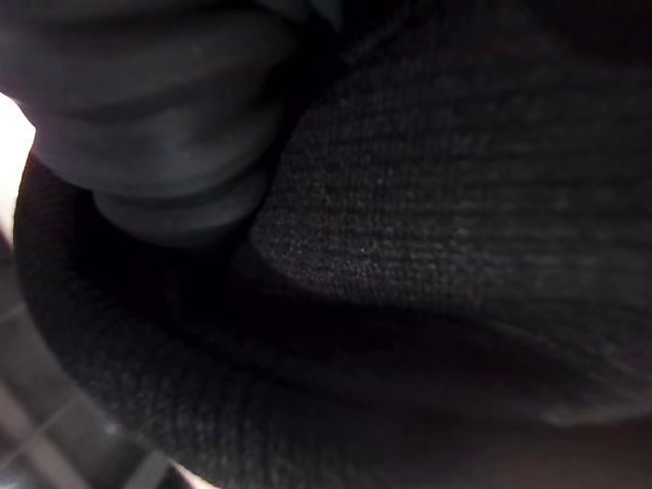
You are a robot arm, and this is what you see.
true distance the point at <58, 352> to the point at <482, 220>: 9.2 centimetres.
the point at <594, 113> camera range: 6.0 centimetres.
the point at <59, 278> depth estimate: 6.6 centimetres.
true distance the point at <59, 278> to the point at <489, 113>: 9.8 centimetres.
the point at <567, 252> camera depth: 6.3 centimetres.
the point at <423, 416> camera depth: 6.7 centimetres.
